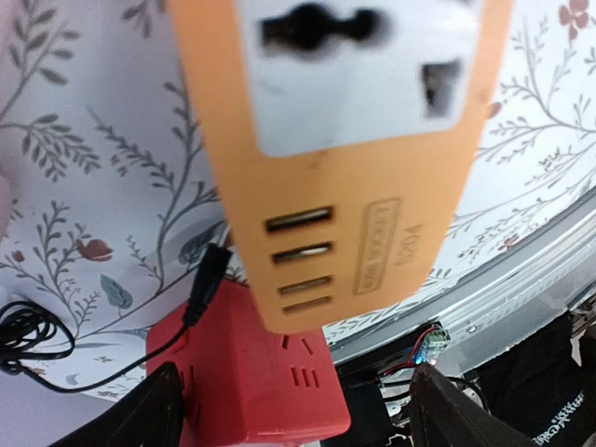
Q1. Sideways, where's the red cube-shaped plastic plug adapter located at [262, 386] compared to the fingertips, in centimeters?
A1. Left by 1.1 cm

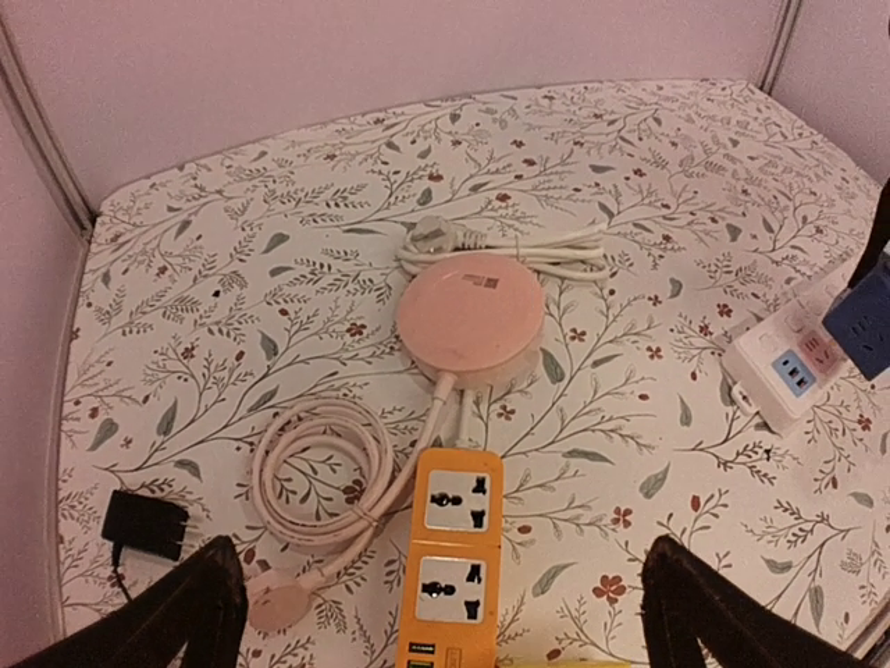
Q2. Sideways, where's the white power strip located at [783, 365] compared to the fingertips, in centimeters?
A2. Right by 25.6 cm

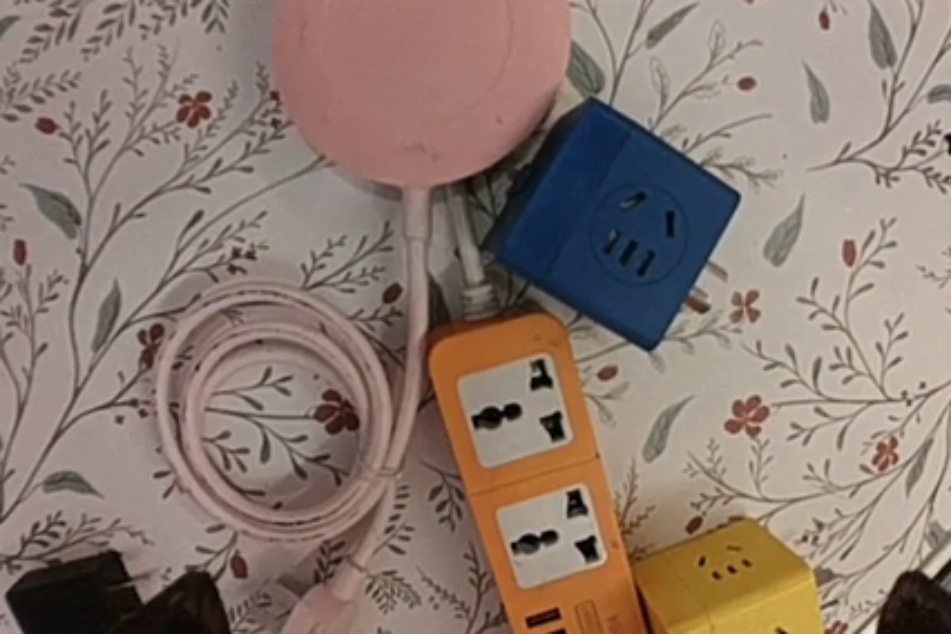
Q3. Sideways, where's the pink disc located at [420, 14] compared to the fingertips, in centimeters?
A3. Left by 4.3 cm

